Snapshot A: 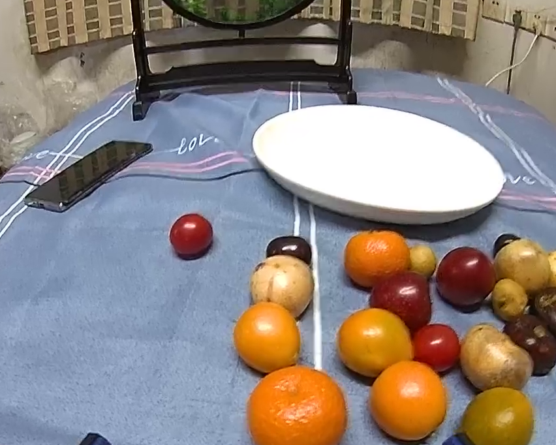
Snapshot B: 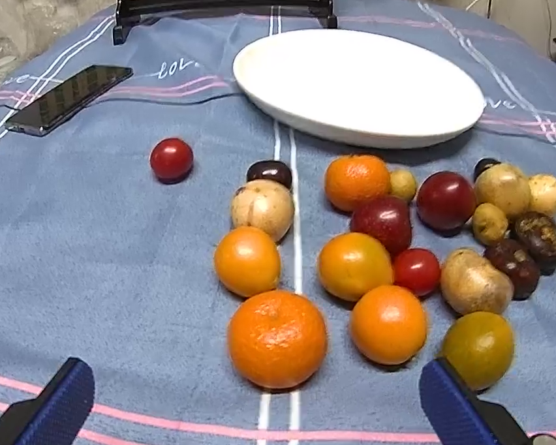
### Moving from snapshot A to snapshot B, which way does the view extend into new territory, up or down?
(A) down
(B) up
A

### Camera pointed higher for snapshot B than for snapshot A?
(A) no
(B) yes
A

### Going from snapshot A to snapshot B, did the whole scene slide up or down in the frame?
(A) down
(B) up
B

